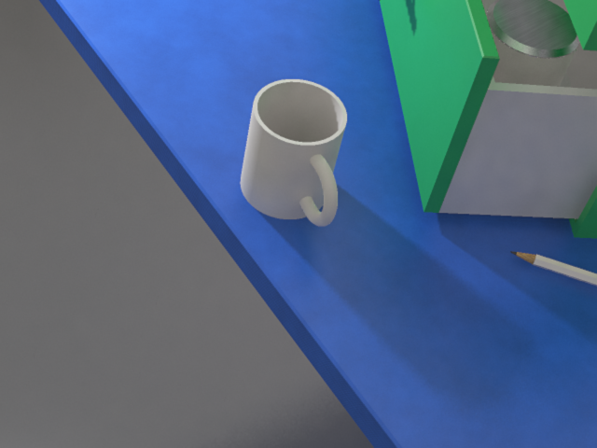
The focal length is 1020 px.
the spot at (432,173) vs the spot at (108,188) nearer: the spot at (432,173)
the mug at pixel (290,164) depth estimate: 28.7 inches
distant one of the spot at (501,7), the spot at (214,396): the spot at (214,396)
line length the mug at pixel (290,164) to the spot at (104,255): 36.8 inches
closer one (the spot at (508,223), the spot at (104,255)): the spot at (508,223)
Euclidean distance the spot at (501,7) to the spot at (432,173): 5.5 inches
the spot at (214,396) to the spot at (108,188) dist: 16.8 inches
